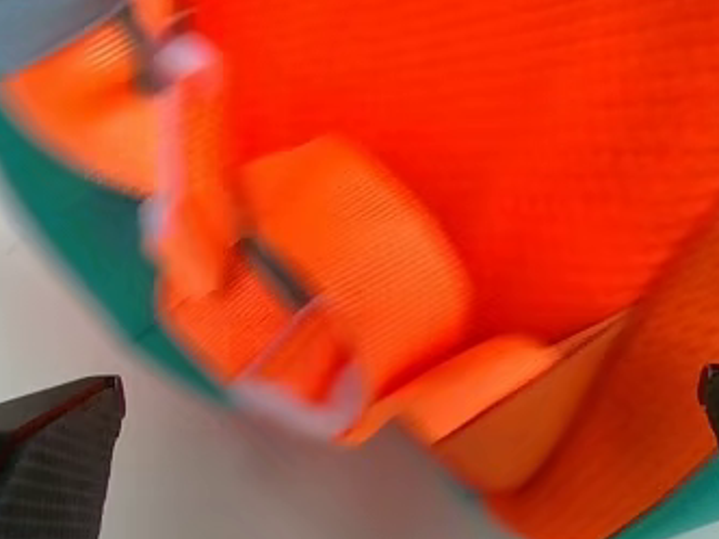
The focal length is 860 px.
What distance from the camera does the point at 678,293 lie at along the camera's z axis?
120 mm

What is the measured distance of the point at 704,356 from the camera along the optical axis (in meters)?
0.12

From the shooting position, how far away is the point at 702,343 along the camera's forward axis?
4.76 inches

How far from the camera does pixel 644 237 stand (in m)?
0.12

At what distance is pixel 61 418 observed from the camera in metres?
0.08

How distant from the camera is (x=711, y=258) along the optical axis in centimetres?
11.6

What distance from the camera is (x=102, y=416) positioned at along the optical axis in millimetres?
95
